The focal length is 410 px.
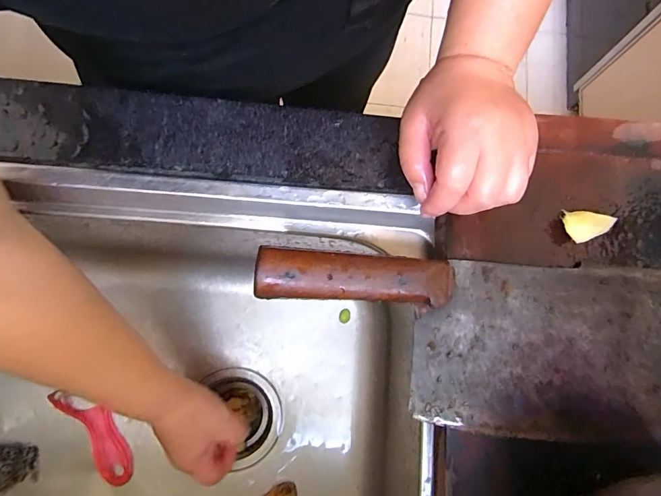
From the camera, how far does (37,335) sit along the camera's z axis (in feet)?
0.940

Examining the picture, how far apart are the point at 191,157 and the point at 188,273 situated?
0.201 meters

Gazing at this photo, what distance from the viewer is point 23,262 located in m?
0.285

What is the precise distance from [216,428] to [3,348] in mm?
190

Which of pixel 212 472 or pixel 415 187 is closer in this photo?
pixel 415 187

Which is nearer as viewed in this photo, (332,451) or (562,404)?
(562,404)

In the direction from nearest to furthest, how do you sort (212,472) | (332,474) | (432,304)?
(432,304)
(212,472)
(332,474)

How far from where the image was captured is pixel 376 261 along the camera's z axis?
257 mm

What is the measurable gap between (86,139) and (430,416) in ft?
1.037

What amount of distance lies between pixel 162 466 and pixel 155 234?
0.255 meters

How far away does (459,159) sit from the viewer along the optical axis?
23.4 centimetres

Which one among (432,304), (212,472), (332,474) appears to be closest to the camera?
(432,304)

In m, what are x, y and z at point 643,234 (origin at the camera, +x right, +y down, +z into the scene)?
(0.228, -0.010, 0.278)

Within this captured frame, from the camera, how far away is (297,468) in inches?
18.25

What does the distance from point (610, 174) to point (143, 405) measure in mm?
418

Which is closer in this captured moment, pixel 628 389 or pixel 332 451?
pixel 628 389

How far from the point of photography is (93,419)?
47.2cm

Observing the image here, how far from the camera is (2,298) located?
27.2 cm

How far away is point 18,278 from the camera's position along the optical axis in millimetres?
281

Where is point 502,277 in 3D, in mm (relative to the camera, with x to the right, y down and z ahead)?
(119, 21, 271)

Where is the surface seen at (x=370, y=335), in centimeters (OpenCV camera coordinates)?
(4.8, 9.9, 46.7)

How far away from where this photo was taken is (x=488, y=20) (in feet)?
0.808

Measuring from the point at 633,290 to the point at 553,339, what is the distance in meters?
0.072
